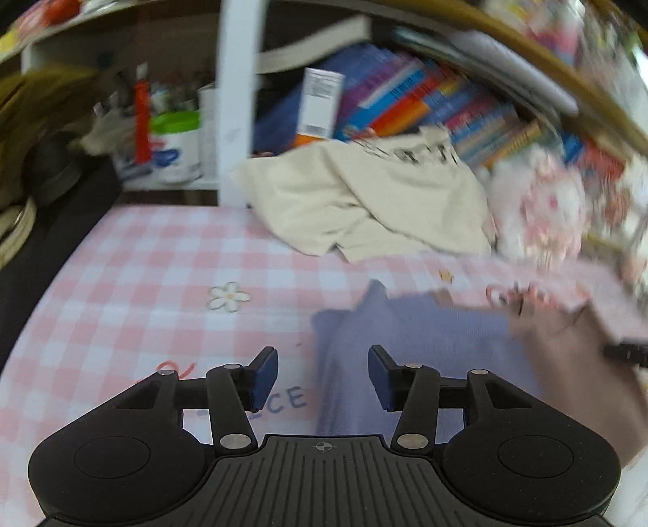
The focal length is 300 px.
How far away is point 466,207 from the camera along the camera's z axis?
1.234ft

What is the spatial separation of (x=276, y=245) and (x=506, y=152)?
0.42 metres

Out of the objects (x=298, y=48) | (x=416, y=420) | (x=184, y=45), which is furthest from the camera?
(x=184, y=45)

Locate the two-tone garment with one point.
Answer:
(425,345)

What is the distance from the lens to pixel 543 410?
61 mm

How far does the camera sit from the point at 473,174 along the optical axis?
38.9 cm

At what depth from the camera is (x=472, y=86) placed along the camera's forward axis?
360 millimetres

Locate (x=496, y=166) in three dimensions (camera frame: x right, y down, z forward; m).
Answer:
(0.256, -0.168, 0.378)

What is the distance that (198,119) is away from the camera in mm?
368

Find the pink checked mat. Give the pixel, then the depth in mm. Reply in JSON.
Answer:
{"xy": [134, 260], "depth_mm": 278}

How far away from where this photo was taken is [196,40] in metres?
0.41

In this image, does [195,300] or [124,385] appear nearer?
[124,385]

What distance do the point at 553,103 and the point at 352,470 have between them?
0.52 meters

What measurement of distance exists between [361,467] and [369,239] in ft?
1.01

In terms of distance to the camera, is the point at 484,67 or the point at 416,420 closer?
the point at 416,420

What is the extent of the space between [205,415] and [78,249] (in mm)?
267

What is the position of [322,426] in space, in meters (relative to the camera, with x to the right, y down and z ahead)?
(-0.002, 0.098, 0.185)

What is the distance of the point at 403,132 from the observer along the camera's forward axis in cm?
39.7

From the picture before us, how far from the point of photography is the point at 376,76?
1.164 feet
